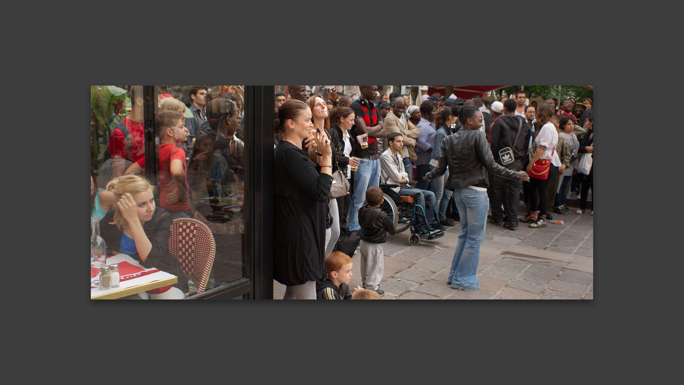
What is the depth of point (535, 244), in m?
3.877
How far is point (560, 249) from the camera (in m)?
3.715
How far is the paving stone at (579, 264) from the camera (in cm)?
345.9
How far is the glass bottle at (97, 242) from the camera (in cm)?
303.1
